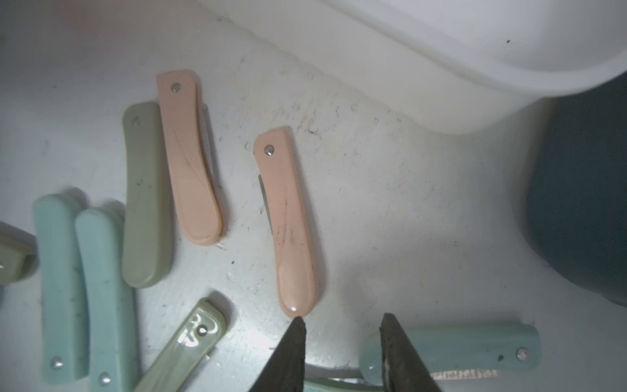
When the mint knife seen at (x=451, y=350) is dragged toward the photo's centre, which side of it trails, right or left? Right.
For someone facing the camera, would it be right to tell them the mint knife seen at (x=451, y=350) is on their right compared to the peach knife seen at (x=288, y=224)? No.
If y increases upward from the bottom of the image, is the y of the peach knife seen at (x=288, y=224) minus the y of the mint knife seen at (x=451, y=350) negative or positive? Positive.
